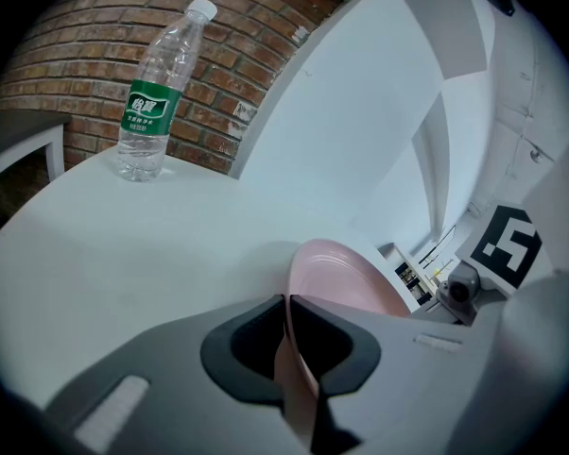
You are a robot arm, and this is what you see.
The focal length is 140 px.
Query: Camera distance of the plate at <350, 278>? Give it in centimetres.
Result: 20.7 cm
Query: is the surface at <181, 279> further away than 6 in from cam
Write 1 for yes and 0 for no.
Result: 0
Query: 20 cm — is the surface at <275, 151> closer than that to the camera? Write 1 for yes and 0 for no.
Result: 0
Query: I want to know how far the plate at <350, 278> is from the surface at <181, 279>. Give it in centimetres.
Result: 22.2 cm
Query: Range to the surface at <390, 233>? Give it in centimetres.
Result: 123.0 cm
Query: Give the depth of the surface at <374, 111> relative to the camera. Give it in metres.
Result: 0.264 m
